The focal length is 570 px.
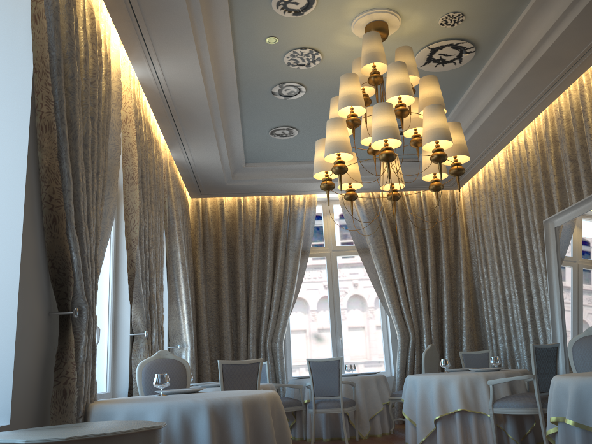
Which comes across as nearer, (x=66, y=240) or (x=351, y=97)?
(x=66, y=240)

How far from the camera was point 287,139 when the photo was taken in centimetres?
848

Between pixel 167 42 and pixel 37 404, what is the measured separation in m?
3.42

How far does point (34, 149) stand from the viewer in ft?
12.2

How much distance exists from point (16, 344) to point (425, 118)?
353 cm

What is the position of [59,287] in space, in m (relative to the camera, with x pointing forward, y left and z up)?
(3.87, 1.62, -0.45)

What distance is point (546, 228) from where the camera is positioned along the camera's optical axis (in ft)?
23.0

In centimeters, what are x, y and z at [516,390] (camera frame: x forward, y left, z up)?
(632, -249, -190)

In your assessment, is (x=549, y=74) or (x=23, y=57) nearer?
(x=23, y=57)

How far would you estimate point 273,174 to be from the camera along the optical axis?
9554mm

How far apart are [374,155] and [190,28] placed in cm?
216

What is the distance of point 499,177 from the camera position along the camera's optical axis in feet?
29.7

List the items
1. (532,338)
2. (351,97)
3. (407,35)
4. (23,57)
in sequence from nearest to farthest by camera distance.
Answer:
(23,57), (351,97), (407,35), (532,338)

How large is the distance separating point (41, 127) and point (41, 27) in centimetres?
64

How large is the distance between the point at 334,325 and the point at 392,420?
241 centimetres

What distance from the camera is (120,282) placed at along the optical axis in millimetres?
6243

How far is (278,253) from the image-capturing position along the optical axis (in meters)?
10.00

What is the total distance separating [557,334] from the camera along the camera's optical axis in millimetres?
6656

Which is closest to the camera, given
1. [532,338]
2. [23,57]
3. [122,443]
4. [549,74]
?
[122,443]

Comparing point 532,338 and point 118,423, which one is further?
point 532,338

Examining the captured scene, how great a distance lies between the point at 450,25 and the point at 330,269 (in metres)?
5.53

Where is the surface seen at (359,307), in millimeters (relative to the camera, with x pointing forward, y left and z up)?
(16731, -1893, -2556)

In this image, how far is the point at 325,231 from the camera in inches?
419
